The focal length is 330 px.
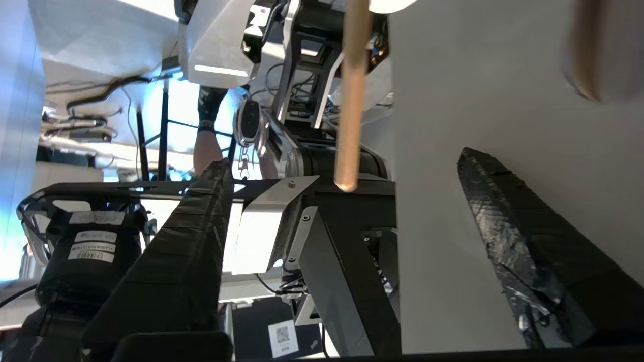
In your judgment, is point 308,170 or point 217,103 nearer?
point 308,170

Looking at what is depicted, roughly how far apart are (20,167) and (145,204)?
955mm

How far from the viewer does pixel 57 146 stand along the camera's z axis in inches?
94.11

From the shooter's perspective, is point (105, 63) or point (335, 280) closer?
point (335, 280)

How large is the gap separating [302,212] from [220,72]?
56.9cm

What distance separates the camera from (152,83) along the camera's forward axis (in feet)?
4.772

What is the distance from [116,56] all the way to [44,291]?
3.969ft

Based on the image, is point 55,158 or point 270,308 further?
point 55,158

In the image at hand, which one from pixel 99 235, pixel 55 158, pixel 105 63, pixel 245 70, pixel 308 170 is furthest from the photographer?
pixel 55 158

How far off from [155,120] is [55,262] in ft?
5.615

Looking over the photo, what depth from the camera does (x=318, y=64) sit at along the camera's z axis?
0.790 meters

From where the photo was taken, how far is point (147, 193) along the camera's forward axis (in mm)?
379

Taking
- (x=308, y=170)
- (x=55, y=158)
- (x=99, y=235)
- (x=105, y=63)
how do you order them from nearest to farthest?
(x=99, y=235) < (x=308, y=170) < (x=105, y=63) < (x=55, y=158)

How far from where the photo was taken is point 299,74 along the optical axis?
0.799 metres

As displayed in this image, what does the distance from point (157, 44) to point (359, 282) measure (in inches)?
46.50

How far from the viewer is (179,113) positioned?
1.733 meters

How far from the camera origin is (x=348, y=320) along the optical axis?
363 millimetres

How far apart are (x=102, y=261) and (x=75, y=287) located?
3.2 cm

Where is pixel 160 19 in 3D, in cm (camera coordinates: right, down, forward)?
(-51.2, -51.3, 103.9)

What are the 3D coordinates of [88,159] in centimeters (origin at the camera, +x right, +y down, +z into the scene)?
(-186.7, -17.0, 259.7)

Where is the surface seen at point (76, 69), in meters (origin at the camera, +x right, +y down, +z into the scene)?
(-1.012, -0.458, 1.346)

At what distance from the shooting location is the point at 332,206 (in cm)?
45.1

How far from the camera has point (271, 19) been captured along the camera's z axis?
0.738 metres
